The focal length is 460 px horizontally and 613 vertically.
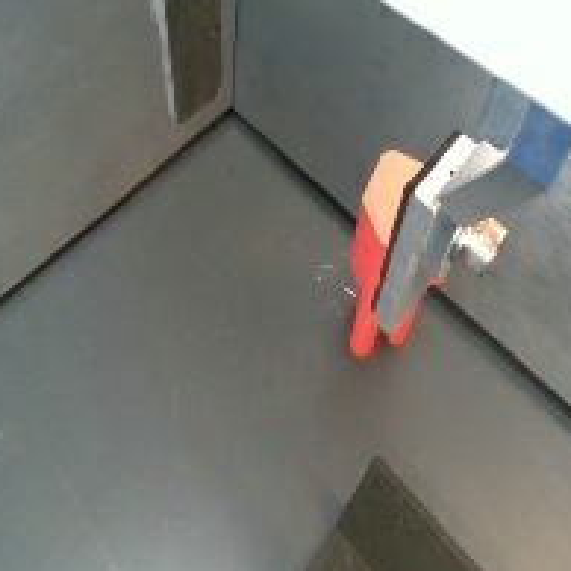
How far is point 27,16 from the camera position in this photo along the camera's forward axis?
0.319 m

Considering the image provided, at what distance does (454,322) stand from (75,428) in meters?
0.267

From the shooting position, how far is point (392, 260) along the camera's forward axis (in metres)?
0.125

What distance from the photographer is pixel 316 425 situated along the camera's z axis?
299mm

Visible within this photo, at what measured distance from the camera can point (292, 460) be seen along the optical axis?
0.288 m

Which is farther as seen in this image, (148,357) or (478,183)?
(148,357)

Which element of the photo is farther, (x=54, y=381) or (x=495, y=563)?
(x=54, y=381)

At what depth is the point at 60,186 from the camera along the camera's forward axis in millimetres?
339

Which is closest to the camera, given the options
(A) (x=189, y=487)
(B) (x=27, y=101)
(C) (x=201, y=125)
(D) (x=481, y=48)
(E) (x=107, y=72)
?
(D) (x=481, y=48)

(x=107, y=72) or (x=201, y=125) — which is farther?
(x=201, y=125)

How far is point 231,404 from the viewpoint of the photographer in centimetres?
30.2

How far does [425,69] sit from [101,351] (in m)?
0.278

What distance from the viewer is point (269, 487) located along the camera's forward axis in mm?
280

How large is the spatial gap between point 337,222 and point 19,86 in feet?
0.825

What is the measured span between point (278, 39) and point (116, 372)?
9.74 inches

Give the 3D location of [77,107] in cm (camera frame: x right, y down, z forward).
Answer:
(-16.0, -10.3, 34.3)

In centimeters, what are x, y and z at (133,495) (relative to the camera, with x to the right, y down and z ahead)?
(-9.1, 9.5, 27.2)

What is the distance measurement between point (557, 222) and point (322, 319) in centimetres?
15.9

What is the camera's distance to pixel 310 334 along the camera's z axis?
1.080 ft

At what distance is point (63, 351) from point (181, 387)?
0.087 metres

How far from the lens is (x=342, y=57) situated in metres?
0.369

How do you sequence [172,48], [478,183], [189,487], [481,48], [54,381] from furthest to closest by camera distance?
1. [54,381]
2. [189,487]
3. [172,48]
4. [478,183]
5. [481,48]

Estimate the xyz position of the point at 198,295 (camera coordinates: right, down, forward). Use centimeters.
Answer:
(-6.5, 0.6, 33.8)
